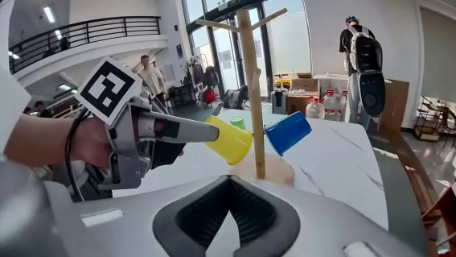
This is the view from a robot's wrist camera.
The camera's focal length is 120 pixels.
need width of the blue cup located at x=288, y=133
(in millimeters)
51 millimeters
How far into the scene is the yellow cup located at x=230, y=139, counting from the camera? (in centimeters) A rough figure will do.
It's roughly 19 centimeters from the lens.
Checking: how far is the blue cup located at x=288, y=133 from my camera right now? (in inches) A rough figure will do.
Around 8 inches.
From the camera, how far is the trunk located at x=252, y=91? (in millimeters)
That's 199 millimeters.
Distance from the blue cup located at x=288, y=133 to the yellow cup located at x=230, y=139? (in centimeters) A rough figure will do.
Roughly 11 centimeters.
